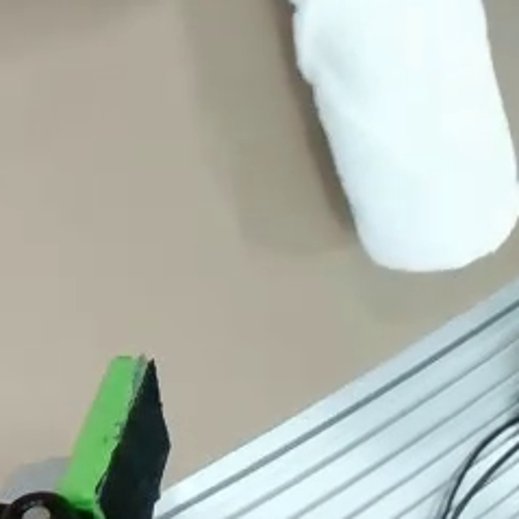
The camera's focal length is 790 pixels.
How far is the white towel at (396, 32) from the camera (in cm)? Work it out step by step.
Real size ≈ 8.2 cm
Edges: (298, 55), (482, 13)
Apparent size = √((482 - 298)² + (55 - 13)²) = 189 px
Distance from the camera = focal length · real size / apparent size = 790 · 8.2 / 189 = 34.3 cm
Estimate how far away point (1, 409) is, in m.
0.31
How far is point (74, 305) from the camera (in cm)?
32.2
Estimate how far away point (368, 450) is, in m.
0.59
